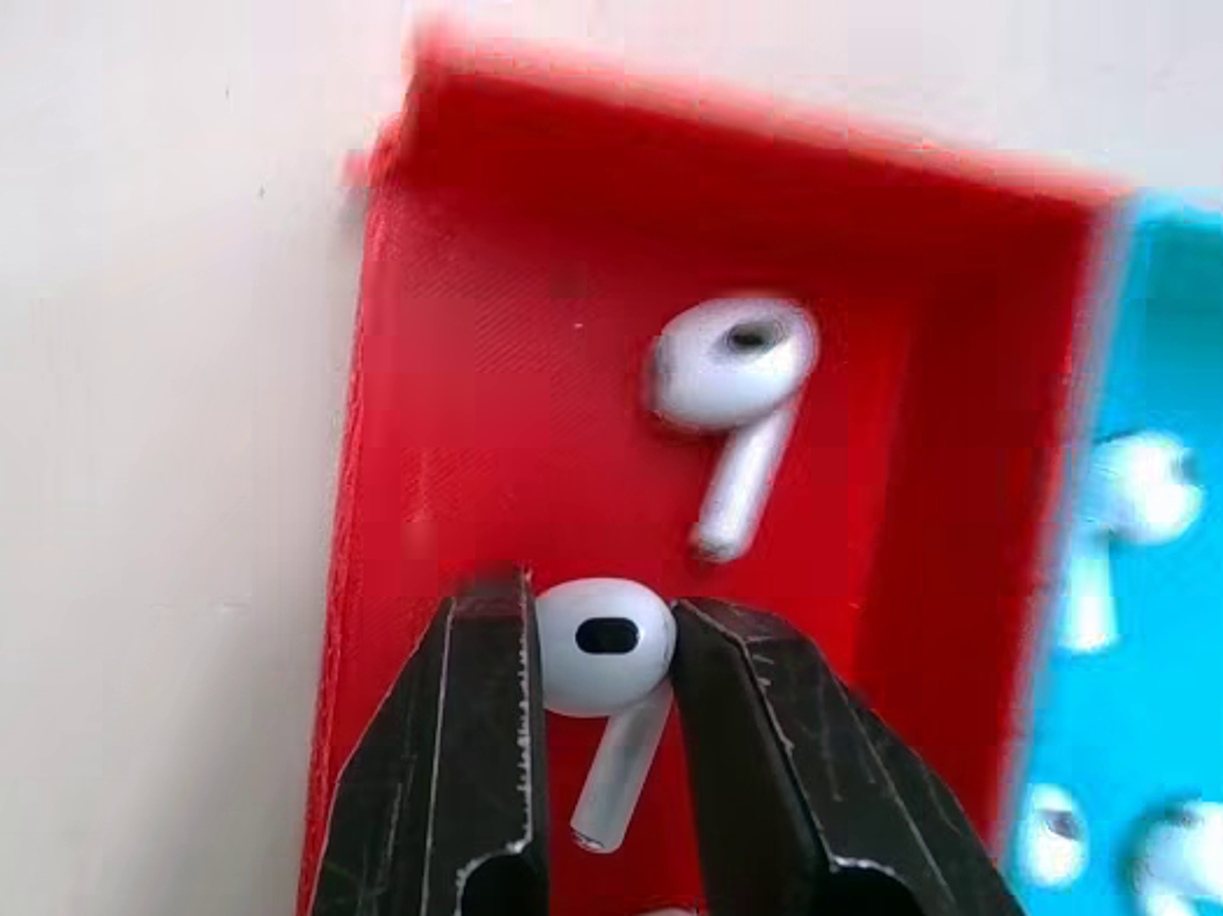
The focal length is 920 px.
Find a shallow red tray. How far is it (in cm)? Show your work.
Location: (557, 208)
Edge pixels: (340, 481), (1032, 616)
Size in the image = √((1032 - 340)² + (616 - 481)²) = 705 px
True size ≈ 7.9 cm
Depth = focal length × true size / size in the image = 920 × 7.9 / 705 = 10.3 cm
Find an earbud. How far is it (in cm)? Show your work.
Location: (732, 362)
Edge pixels: (652, 397), (786, 443)
Size in the image = √((786 - 652)² + (443 - 397)²) = 142 px
True size ≈ 1.8 cm
Depth = focal length × true size / size in the image = 920 × 1.8 / 142 = 11.7 cm
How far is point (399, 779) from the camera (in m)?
0.066
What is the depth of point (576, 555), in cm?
11.6
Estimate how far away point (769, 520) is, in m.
0.120
